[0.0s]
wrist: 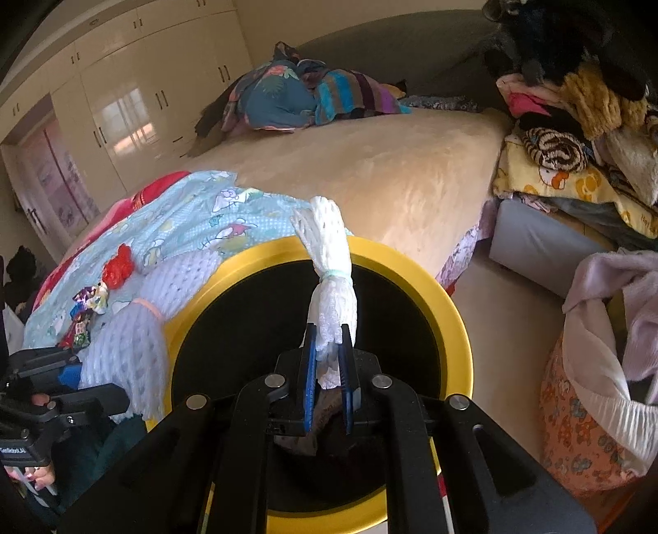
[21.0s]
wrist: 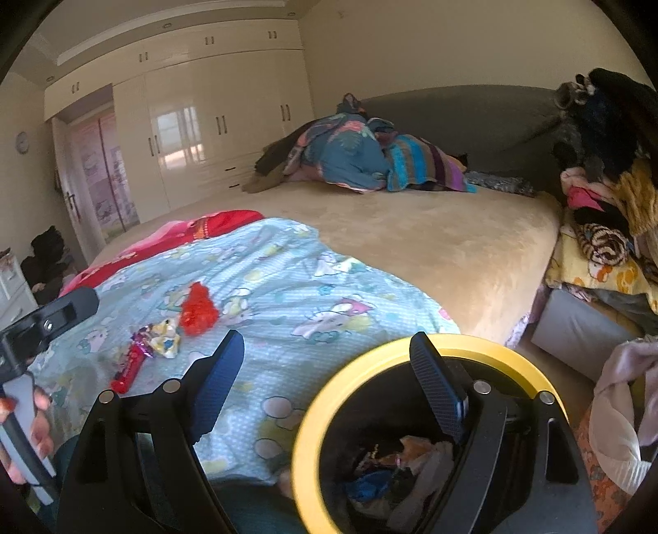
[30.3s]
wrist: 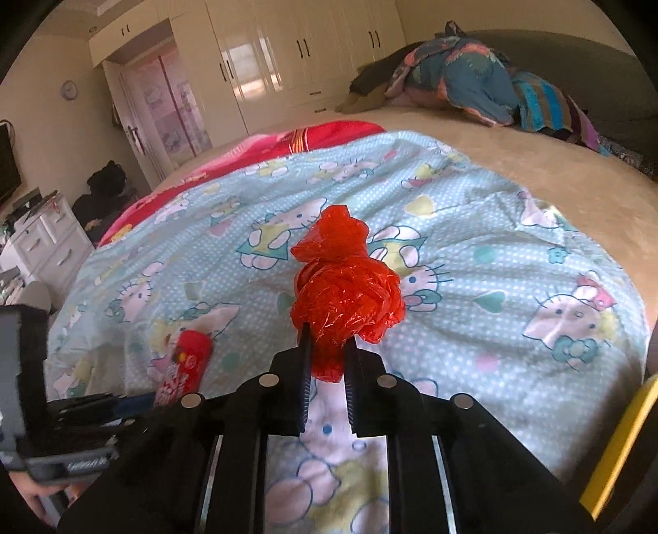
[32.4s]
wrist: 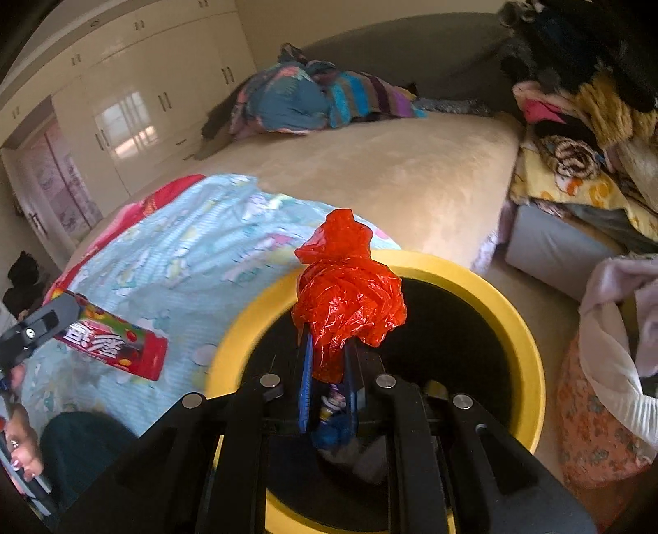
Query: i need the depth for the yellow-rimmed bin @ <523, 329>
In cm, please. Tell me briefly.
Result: I'd say 15.3 cm.
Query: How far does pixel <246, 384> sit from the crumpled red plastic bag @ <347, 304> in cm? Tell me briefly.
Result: I'd say 5.7 cm.
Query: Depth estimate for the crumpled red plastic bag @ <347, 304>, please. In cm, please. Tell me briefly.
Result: Depth: 11.2 cm.
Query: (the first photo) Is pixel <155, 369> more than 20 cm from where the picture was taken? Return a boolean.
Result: false
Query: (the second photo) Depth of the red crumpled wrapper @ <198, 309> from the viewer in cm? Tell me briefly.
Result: Approximately 32.7 cm.
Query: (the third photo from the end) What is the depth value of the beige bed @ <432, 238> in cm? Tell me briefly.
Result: Close to 57.7 cm.
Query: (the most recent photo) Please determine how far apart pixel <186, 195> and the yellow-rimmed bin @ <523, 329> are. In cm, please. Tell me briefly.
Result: Estimated: 76.5 cm.
